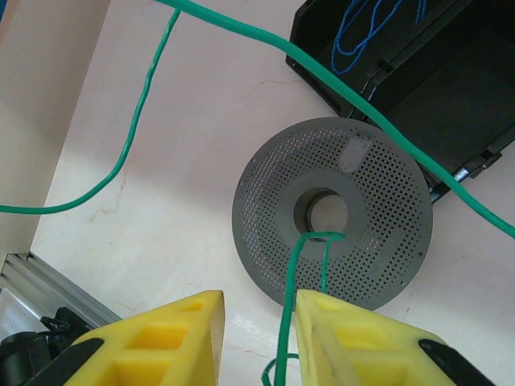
Input: Suppose you trimmed away the left half of the picture. Would most of the grey perforated spool remain? Return JSON.
Output: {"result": "yes"}
Input: To turn away from the tray @ (451,88), should the wrist camera pan right or left? Return JSON.
Output: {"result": "left"}
